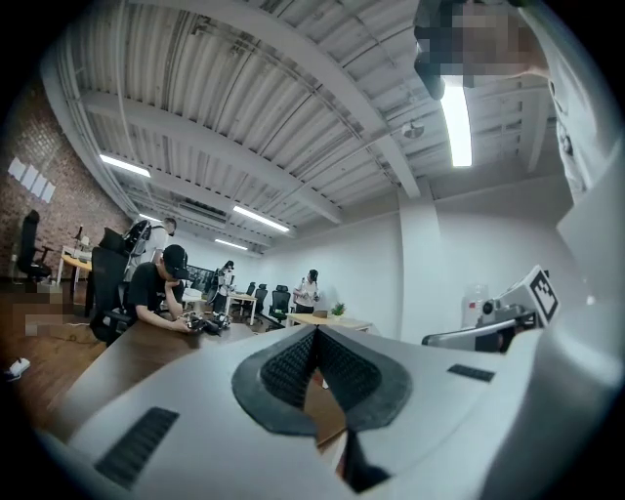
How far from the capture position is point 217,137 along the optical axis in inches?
60.72

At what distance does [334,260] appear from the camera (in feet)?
9.883

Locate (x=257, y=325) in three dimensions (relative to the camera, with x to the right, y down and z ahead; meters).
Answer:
(-1.490, 1.996, 3.507)

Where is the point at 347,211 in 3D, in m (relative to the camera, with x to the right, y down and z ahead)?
(0.712, -0.831, 3.048)

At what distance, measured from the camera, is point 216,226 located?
12.892 feet

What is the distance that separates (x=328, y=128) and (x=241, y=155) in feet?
4.132

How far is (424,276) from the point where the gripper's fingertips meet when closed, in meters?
2.071

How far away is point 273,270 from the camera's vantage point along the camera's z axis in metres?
4.673

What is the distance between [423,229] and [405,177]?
738 mm

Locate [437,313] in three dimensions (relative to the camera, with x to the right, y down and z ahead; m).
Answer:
(1.494, 0.769, 1.384)

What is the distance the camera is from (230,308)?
4.491m

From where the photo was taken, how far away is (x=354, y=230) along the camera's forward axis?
284.2cm

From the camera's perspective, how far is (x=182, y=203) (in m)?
3.038

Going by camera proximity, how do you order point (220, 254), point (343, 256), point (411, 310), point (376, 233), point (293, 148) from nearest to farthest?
1. point (411, 310)
2. point (293, 148)
3. point (376, 233)
4. point (343, 256)
5. point (220, 254)

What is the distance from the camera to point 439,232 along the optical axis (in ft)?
5.182

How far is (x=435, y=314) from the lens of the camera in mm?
1403

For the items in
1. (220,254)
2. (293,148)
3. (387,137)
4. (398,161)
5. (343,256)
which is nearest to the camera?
(387,137)

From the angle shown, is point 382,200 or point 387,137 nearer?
point 387,137

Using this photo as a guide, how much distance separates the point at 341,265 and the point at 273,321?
2717 millimetres

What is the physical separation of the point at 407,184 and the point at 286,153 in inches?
69.96

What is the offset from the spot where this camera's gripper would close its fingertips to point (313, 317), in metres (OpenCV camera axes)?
(-0.006, 1.013, 2.089)

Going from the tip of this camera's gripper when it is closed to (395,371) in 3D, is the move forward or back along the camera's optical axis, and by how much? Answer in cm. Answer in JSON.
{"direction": "back", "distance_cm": 6.1}

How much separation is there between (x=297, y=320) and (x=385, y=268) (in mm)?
1573

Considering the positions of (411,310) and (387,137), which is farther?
(411,310)

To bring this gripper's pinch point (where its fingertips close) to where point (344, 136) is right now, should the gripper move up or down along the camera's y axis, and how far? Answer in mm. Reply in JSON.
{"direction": "up", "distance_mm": 1516}

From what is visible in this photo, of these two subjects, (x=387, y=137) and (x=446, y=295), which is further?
(x=446, y=295)

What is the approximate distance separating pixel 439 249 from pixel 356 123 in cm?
185.1
